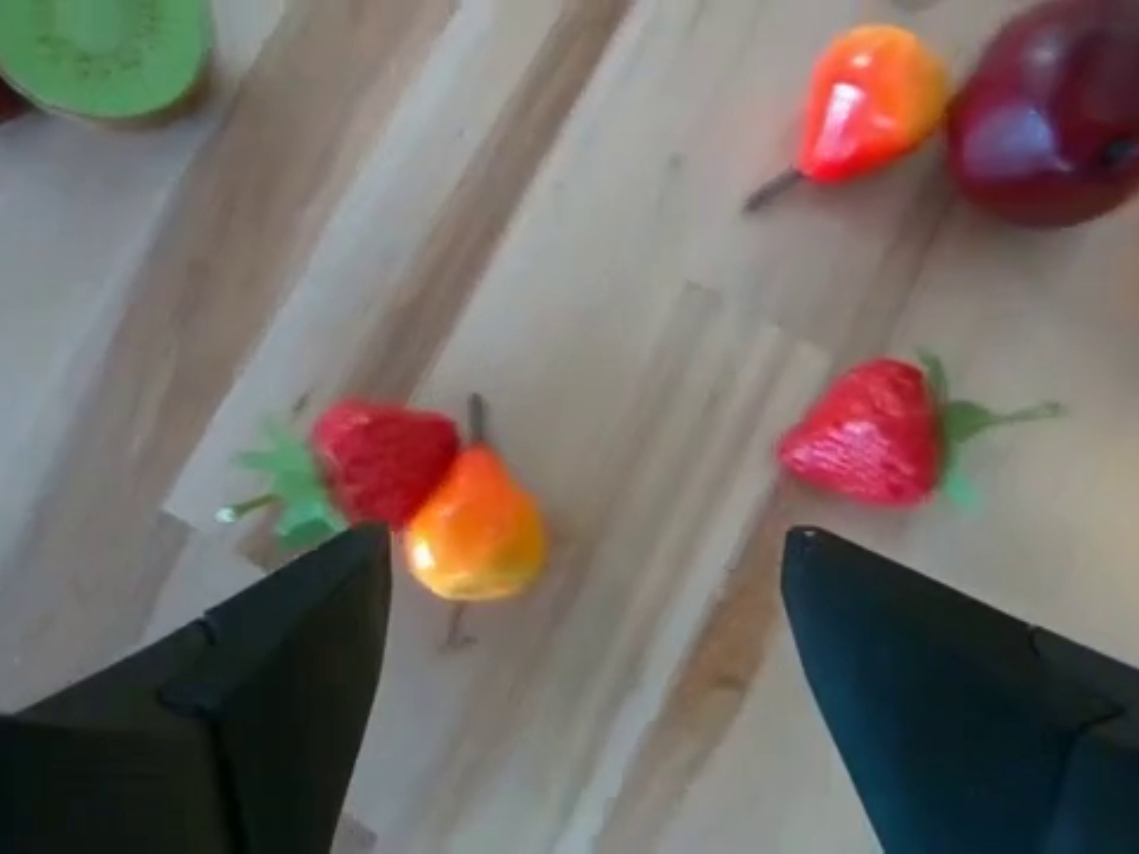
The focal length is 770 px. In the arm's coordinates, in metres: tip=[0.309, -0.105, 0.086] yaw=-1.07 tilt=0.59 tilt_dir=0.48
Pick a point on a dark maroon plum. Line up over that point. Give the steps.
Dark maroon plum: at (1078, 100)
Going straight down, the gripper lands at: (552, 588)
Error right in the image: about 0.104 m
Error up in the image: about 0.094 m
Image right, in the arm's axes = (cos(yaw), sin(yaw)) = (cos(-1.07), sin(-1.07)) = (0.480, -0.877)
Image up, in the arm's axes = (-sin(yaw), cos(yaw)) = (0.877, 0.480)
Move = error right * image right + error up * image up = 0.104 * (0.480, -0.877) + 0.094 * (0.877, 0.480) = (0.132, -0.046) m
Target = tip + move = (0.309, -0.105) + (0.132, -0.046) = (0.441, -0.151) m
Distance to move = sqrt(0.132^2 + (-0.046)^2) = 0.140 m
Lined up before moving (within 0.02 m)? 0.140 >= 0.02, so no
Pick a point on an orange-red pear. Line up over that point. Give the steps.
Orange-red pear: at (864, 100)
Going straight down, the gripper lands at: (552, 588)
Error right in the image: about 0.071 m
Error up in the image: about 0.108 m
Image right, in the arm's axes = (cos(yaw), sin(yaw)) = (cos(-1.07), sin(-1.07)) = (0.480, -0.877)
Image up, in the arm's axes = (-sin(yaw), cos(yaw)) = (0.877, 0.480)
Move = error right * image right + error up * image up = 0.071 * (0.480, -0.877) + 0.108 * (0.877, 0.480) = (0.129, -0.010) m
Target = tip + move = (0.309, -0.105) + (0.129, -0.010) = (0.438, -0.115) m
Distance to move = sqrt(0.129^2 + (-0.010)^2) = 0.129 m
Lined up before moving (within 0.02 m)? 0.129 >= 0.02, so no
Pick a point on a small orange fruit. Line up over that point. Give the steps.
Small orange fruit: at (475, 532)
Going straight down, the gripper lands at: (552, 588)
Error right in the image: about -0.018 m
Error up in the image: about 0.011 m
Image right, in the arm's axes = (cos(yaw), sin(yaw)) = (cos(-1.07), sin(-1.07)) = (0.480, -0.877)
Image up, in the arm's axes = (-sin(yaw), cos(yaw)) = (0.877, 0.480)
Move = error right * image right + error up * image up = -0.018 * (0.480, -0.877) + 0.011 * (0.877, 0.480) = (0.001, 0.021) m
Target = tip + move = (0.309, -0.105) + (0.001, 0.021) = (0.310, -0.084) m
Distance to move = sqrt(0.001^2 + 0.021^2) = 0.021 m
Lined up before moving (within 0.02 m)? 0.021 >= 0.02, so no
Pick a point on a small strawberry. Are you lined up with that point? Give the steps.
Small strawberry: at (371, 456)
Going straight down, the gripper lands at: (552, 588)
Error right in the image: about -0.041 m
Error up in the image: about 0.027 m
Image right, in the arm's axes = (cos(yaw), sin(yaw)) = (cos(-1.07), sin(-1.07)) = (0.480, -0.877)
Image up, in the arm's axes = (-sin(yaw), cos(yaw)) = (0.877, 0.480)
Move = error right * image right + error up * image up = -0.041 * (0.480, -0.877) + 0.027 * (0.877, 0.480) = (0.004, 0.049) m
Target = tip + move = (0.309, -0.105) + (0.004, 0.049) = (0.313, -0.056) m
Distance to move = sqrt(0.004^2 + 0.049^2) = 0.049 m
Lined up (within 0.02 m)? 0.049 >= 0.02, so no
